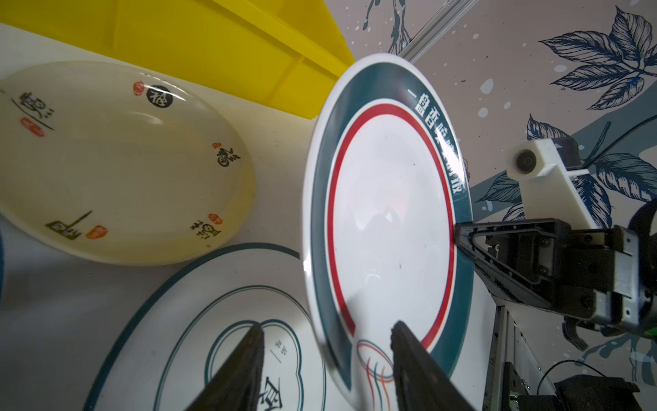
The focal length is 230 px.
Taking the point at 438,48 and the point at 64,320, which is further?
the point at 438,48

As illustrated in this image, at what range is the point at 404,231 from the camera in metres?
0.149

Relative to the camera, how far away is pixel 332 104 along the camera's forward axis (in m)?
0.086

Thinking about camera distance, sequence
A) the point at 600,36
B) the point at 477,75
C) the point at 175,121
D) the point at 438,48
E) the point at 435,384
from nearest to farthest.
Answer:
the point at 435,384 → the point at 175,121 → the point at 600,36 → the point at 477,75 → the point at 438,48

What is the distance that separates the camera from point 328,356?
7.7 centimetres

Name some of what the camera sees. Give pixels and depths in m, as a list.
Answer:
- yellowish plate (117, 160): 0.160 m

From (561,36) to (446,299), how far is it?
686mm

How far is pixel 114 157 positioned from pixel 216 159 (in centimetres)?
7.1

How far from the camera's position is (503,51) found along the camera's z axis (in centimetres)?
57.9

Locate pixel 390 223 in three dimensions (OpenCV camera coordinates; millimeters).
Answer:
(39, 13, 140)

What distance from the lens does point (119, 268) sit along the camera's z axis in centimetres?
13.8

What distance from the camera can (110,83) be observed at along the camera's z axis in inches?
6.75

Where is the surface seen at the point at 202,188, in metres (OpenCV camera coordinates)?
(-0.104, -0.010, 0.193)

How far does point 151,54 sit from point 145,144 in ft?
0.274

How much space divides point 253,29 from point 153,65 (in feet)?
0.316

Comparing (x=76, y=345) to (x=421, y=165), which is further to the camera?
(x=421, y=165)

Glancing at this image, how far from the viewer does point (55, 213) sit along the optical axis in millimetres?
126

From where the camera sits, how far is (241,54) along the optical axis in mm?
229
